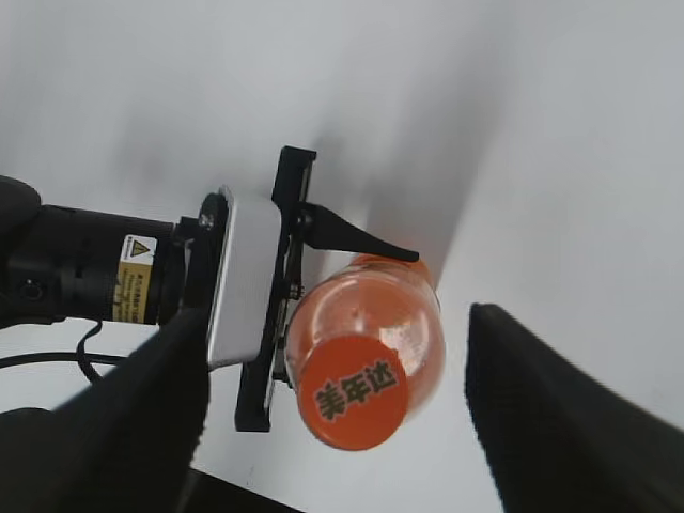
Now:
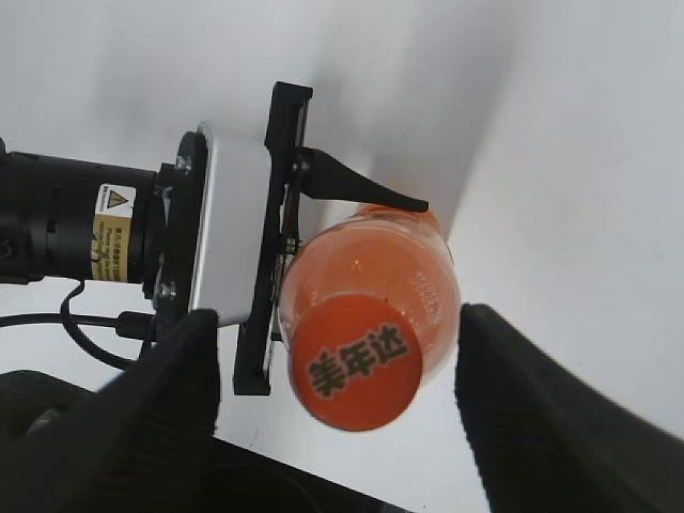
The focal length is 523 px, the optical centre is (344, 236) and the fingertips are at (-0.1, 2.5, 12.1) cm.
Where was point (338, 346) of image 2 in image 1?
[340, 378]
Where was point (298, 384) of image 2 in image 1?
[306, 409]
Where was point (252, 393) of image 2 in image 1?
[253, 430]
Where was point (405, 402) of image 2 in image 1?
[394, 426]
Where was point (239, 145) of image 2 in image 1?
[255, 205]
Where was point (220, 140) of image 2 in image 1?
[239, 201]
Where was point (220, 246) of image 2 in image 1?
[235, 292]
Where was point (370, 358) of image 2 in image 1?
[366, 388]
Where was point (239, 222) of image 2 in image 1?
[253, 271]
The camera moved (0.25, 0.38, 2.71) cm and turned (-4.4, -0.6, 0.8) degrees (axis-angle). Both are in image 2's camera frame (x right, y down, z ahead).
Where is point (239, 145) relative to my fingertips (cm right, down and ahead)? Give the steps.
Match in image 1: (255, 205)
Lens distortion: small
With the camera's turn undone = (255, 205) rotated by (4.4, 0.6, -0.8) degrees = (259, 166)
Disparity in y = 166 − 145 = 21 px
Pixels from centre = 166 − 236 = -70 px
Depth = (focal length × move down − pixels from centre × move ahead) / disparity = (523 × 0.38 − (-70) × 2.71) / 21 = (198.74 − (-189.7)) / 21 = 388.44 / 21 = 18.5 cm
Right of the camera = (x − centre x) × depth / focal length = (239 − 344) × 18.5 / 523 = -3.7 cm
Down from the camera = (y − centre y) × depth / focal length = (145 − 236) × 18.5 / 523 = -3.2 cm
Offset = (right, down, depth) − fingertips = (-3.7, -3.2, 18.5) − (-0.1, 2.5, 12.1) = (-3.6, -5.7, 6.4) cm
Between the fingers? no
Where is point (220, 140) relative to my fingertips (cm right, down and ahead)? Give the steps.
Match in image 1: (239, 201)
Lens distortion: small
With the camera's turn undone = (239, 201) rotated by (4.4, 0.6, -0.8) degrees = (243, 162)
Disparity in x = 243 − 220 = 23 px
Pixels from centre = 243 − 344 = -101 px
Depth = (focal length × move right − pixels from centre × move ahead) / disparity = (523 × 0.25 − (-101) × 2.71) / 23 = (130.75 − (-273.71)) / 23 = 404.46 / 23 = 17.6 cm
Right of the camera = (x − centre x) × depth / focal length = (220 − 344) × 17.6 / 523 = -4.2 cm
Down from the camera = (y − centre y) × depth / focal length = (140 − 236) × 17.6 / 523 = -3.2 cm
Offset = (right, down, depth) − fingertips = (-4.2, -3.2, 17.6) − (-0.1, 2.5, 12.1) = (-4.1, -5.7, 5.5) cm
Between the fingers? no
